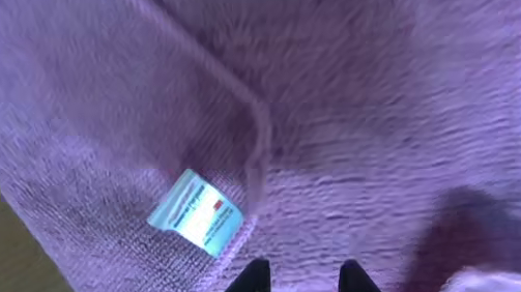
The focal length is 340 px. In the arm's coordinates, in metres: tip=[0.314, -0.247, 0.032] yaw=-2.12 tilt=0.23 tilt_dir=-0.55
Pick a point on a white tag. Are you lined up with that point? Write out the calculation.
White tag: at (197, 210)
Spot straight below the gripper: (300, 222)
Error right in the picture ≈ -0.039 m
Error up in the picture ≈ 0.006 m
Picture right, in the arm's axes = (cos(yaw), sin(yaw)) = (cos(-2.12), sin(-2.12)) = (-0.522, -0.853)
Picture up, in the arm's axes = (-sin(yaw), cos(yaw)) = (0.853, -0.522)
Move = error right · picture right + error up · picture up = -0.039 · (-0.522, -0.853) + 0.006 · (0.853, -0.522) = (0.025, 0.030) m
New position = tip + move = (0.314, -0.247) + (0.025, 0.030) = (0.339, -0.217) m
Distance to move = √(0.025² + 0.030²) = 0.039 m
Lined up (within 0.02 m)? 0.039 ≥ 0.02, so no
